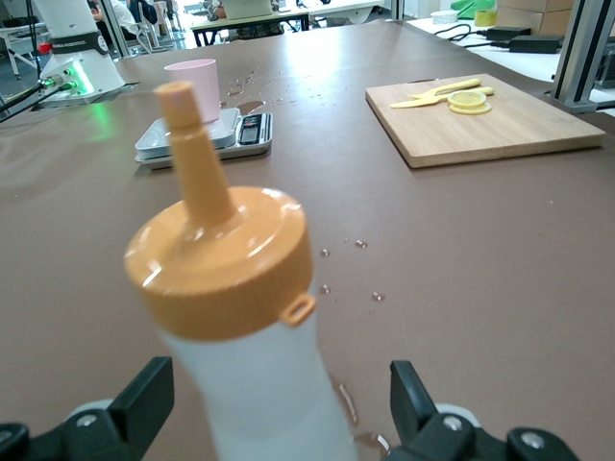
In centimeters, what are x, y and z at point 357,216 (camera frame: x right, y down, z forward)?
(5.0, -1.6, 39.0)

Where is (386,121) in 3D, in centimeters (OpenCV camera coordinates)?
(11.7, -16.8, 56.5)

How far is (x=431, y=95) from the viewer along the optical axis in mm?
616

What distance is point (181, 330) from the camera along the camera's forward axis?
9.6 centimetres

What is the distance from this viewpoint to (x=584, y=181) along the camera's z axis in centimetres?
39.9

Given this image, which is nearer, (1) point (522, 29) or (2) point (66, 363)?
(2) point (66, 363)

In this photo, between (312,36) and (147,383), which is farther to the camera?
(312,36)

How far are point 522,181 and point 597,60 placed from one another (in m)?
0.290

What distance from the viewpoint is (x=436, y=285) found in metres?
0.297

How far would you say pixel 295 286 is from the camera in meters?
0.101

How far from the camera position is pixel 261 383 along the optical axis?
11.1 centimetres

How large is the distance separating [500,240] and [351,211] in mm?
147

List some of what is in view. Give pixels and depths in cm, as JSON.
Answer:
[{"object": "sauce", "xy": [235, 317], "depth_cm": 9.3}, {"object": "counter", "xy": [500, 259], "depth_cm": 31.3}]

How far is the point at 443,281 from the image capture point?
0.985ft

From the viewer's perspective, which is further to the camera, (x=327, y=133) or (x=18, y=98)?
(x=18, y=98)

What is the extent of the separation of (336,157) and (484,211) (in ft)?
0.713

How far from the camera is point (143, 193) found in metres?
0.491

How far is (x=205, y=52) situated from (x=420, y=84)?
107.5cm
